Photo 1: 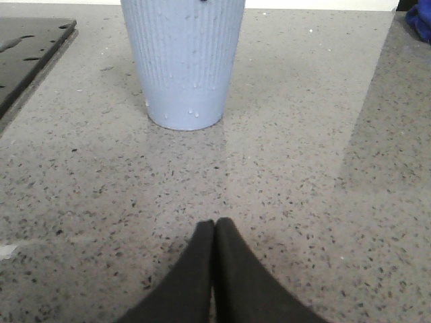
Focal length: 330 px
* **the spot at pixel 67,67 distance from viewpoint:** 30.5 centimeters
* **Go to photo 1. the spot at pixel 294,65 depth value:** 33.5 centimeters
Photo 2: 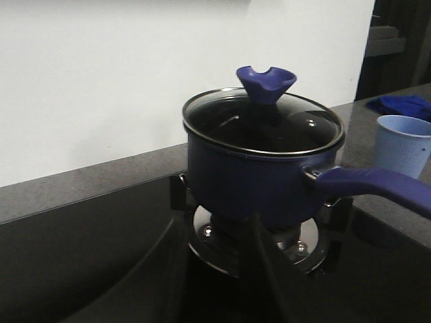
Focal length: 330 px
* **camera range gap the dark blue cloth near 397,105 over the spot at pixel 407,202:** 60.8 centimeters
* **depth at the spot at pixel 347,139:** 69.9 centimeters
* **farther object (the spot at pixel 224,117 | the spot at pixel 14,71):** the spot at pixel 14,71
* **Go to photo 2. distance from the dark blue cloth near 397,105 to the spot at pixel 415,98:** 7.5 centimeters
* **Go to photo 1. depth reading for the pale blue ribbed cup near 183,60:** 19.0 centimeters
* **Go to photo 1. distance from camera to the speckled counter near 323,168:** 20.2 centimeters
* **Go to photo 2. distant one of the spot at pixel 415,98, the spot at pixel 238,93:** the spot at pixel 415,98
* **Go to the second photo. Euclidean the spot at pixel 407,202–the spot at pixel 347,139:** 49.6 centimeters
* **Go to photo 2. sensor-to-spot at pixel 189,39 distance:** 55.4 centimeters
